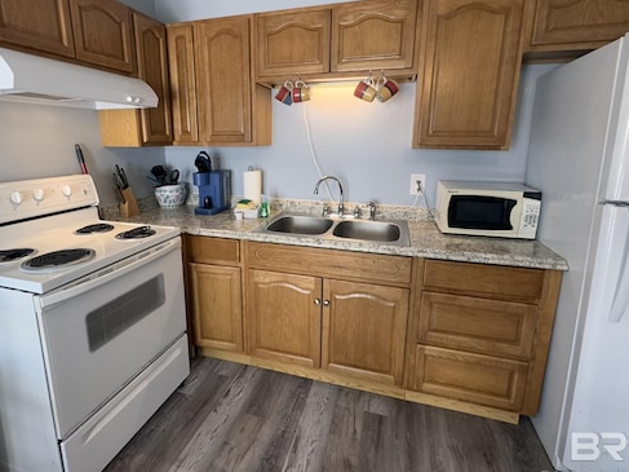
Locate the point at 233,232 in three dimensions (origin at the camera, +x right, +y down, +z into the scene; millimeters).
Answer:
(-491, -30, 1917)

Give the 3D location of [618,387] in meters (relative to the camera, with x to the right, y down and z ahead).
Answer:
(1.19, 0.59, 1.48)

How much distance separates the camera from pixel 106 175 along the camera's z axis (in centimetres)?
208

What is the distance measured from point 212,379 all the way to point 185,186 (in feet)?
4.55

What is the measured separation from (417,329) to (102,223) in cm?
188

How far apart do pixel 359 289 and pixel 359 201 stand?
72 centimetres

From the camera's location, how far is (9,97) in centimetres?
136

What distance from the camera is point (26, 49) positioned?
1227mm

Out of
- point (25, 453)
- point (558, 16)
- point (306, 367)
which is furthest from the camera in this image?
point (306, 367)

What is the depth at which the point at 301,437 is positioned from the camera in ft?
5.71

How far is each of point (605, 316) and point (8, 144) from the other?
2.74 meters

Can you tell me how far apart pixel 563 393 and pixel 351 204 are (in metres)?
1.41

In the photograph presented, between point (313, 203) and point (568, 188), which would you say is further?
point (313, 203)

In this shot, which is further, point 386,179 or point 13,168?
point 386,179

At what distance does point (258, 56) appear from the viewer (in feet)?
6.28

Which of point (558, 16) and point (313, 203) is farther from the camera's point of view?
point (313, 203)

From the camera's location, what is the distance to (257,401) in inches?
76.2

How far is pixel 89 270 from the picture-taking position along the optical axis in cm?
127

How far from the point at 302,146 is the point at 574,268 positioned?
1616 millimetres

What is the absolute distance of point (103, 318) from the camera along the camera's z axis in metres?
1.39

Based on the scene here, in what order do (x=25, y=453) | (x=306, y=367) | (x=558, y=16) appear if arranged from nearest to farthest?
(x=25, y=453) < (x=558, y=16) < (x=306, y=367)

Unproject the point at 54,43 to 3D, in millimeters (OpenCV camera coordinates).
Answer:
(-1193, -882, 1337)

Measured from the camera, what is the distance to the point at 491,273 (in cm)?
167
